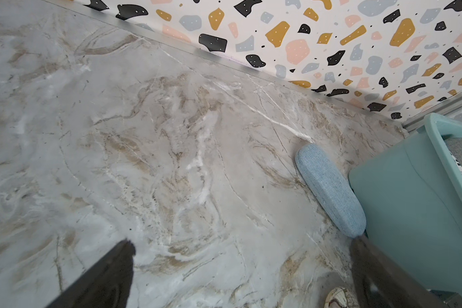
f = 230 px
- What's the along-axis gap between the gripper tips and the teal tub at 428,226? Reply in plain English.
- Roughly 15.0cm ahead of the tips.
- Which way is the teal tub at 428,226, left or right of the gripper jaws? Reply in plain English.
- Hmm, right.
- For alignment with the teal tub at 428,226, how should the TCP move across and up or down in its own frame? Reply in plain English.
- It's 25.5cm right and 16.7cm down.
